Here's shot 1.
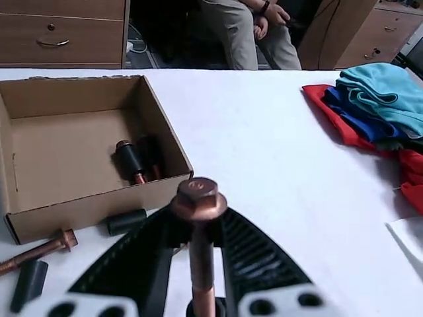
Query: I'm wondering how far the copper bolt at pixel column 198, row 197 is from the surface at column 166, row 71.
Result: 37.8 cm.
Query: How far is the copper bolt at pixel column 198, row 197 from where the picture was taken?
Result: 11.6 cm.
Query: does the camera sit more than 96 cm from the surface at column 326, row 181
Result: Nope.
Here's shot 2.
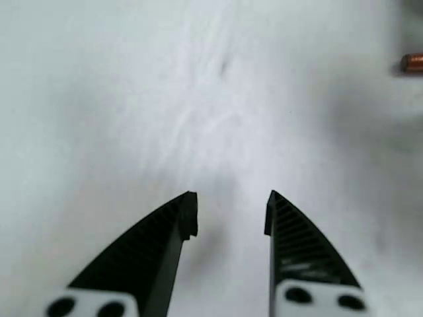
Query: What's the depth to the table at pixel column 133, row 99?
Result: 17.9 cm.
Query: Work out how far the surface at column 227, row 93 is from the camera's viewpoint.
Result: 17.3 cm.
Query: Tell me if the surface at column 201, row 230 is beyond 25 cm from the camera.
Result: Nope.
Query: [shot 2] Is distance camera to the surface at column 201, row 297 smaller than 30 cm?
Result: Yep.
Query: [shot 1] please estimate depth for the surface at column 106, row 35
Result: 107.8 cm.
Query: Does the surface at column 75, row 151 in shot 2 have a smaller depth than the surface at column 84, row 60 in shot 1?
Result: Yep.
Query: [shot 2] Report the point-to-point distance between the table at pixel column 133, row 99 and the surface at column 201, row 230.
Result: 8.8 cm.
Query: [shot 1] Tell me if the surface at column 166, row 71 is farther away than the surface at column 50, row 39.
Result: Nope.
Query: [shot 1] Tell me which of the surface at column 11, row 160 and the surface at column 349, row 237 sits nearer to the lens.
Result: The surface at column 11, row 160.
